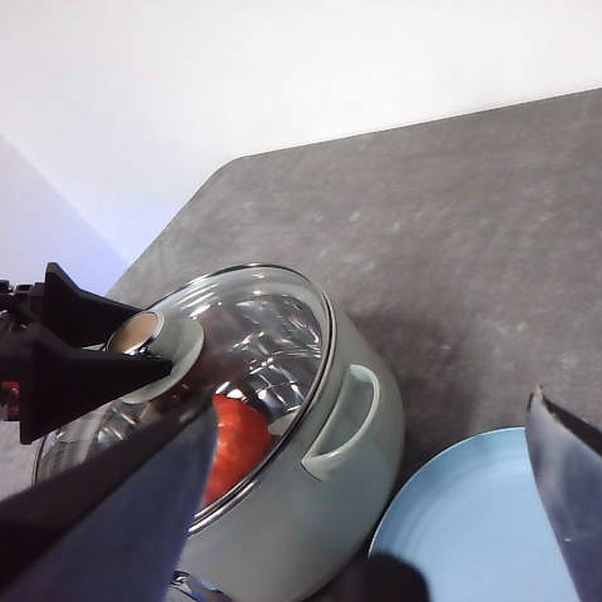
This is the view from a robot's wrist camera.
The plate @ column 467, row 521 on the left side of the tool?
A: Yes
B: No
B
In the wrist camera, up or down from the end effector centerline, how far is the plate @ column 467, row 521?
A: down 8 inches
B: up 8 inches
A
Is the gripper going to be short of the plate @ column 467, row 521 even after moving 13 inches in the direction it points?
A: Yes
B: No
B
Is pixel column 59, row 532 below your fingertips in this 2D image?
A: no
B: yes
B
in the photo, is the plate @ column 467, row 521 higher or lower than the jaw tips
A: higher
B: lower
B
